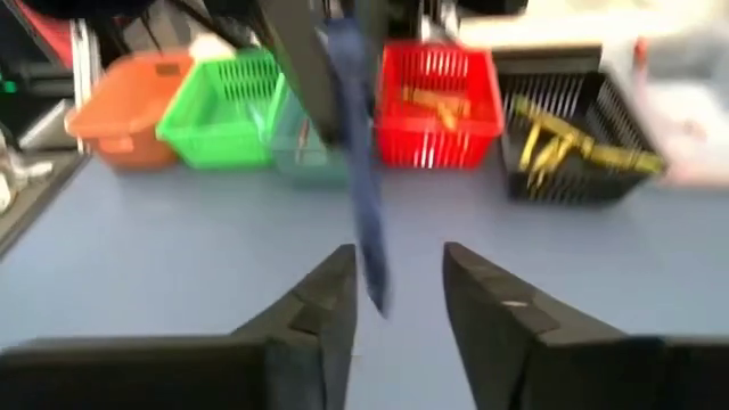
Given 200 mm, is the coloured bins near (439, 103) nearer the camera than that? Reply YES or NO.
NO.
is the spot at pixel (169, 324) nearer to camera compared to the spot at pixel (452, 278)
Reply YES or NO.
NO.
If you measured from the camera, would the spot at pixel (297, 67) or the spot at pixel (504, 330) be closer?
The spot at pixel (504, 330).
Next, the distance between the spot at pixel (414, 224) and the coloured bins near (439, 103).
Approximately 170 mm.
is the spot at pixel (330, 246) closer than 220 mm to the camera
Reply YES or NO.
NO.
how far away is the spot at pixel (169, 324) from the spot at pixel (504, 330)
It's about 278 mm.
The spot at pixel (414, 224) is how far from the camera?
It's about 319 mm away.
